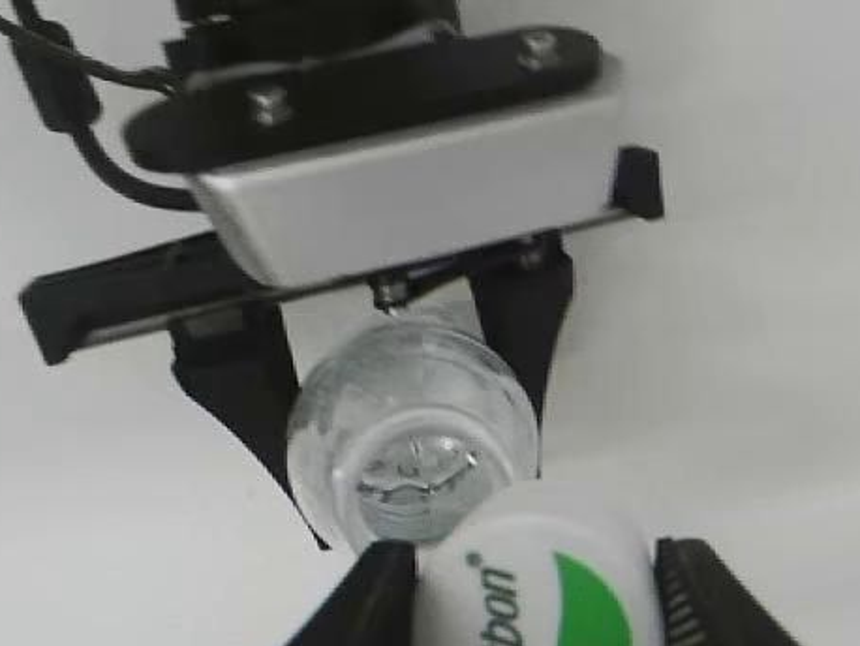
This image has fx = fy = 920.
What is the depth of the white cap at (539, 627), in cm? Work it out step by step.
True span: about 2.9 cm
Edges: (414, 627), (661, 627)
Apparent span = 661 - 414 = 247 px
Distance from the camera = focal length * true span / apparent span = 920 * 2.9 / 247 = 10.8 cm
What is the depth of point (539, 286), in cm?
23.2
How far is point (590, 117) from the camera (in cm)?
14.8
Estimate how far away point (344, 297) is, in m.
0.311
